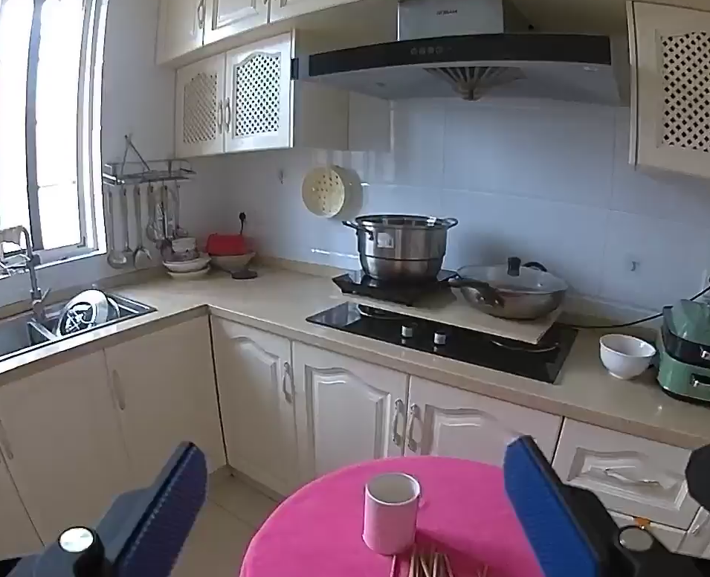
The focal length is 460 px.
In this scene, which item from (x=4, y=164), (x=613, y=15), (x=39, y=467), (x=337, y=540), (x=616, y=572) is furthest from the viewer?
(x=4, y=164)

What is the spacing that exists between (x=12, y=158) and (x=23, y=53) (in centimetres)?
45.8

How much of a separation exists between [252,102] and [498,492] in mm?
1531

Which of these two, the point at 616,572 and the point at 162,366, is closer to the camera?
the point at 616,572

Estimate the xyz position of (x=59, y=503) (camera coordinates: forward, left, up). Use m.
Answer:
(1.115, 0.947, -0.664)

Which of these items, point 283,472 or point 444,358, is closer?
point 444,358

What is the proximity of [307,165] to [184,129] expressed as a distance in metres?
0.594

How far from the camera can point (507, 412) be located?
3.268 feet

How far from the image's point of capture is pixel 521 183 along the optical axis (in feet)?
4.633

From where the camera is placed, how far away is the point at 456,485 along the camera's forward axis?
30.45 inches

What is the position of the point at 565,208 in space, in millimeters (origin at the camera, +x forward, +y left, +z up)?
(1341, -670, 265)

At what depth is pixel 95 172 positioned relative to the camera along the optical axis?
1.665m

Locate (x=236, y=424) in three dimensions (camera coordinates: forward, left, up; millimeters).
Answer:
(1644, 451, -514)

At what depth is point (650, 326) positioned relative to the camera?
1.213 m

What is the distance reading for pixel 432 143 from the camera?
61.93 inches

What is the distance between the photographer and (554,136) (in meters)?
1.314

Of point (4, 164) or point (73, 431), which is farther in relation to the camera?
point (4, 164)

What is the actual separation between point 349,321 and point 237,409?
1.920ft

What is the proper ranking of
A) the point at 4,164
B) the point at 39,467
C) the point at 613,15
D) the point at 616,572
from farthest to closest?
the point at 4,164, the point at 39,467, the point at 613,15, the point at 616,572

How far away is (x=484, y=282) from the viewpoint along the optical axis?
109.5 cm

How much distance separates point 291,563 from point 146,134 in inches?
72.45

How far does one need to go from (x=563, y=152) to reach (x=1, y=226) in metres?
2.074

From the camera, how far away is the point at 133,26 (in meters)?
1.612
